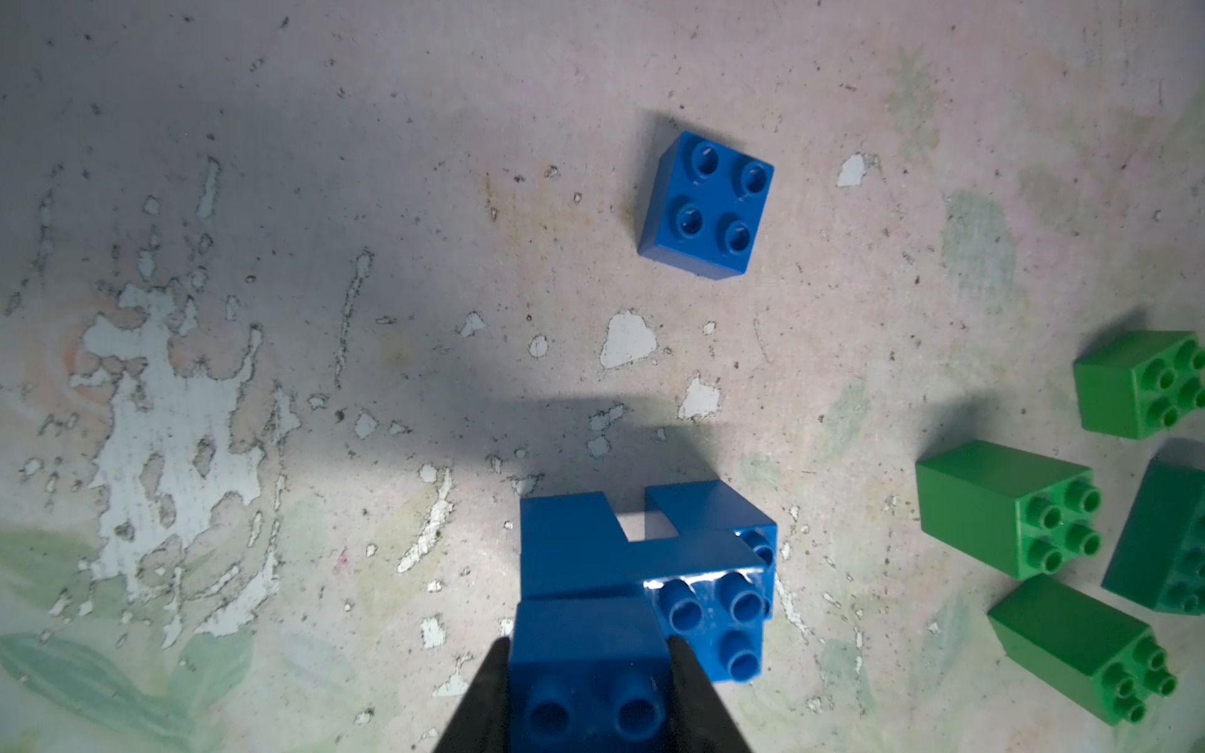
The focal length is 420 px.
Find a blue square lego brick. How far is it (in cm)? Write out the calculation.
Location: (587, 670)
Edges: (508, 674), (671, 674)
Size in pixels = 671 - 508 = 163 px
True size ~ 3.0 cm
Distance from the camera = focal length * true size / size in pixels = 420 * 3.0 / 163 = 7.7 cm
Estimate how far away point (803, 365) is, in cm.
16.1
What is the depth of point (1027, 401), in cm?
18.2
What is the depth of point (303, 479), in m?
0.140
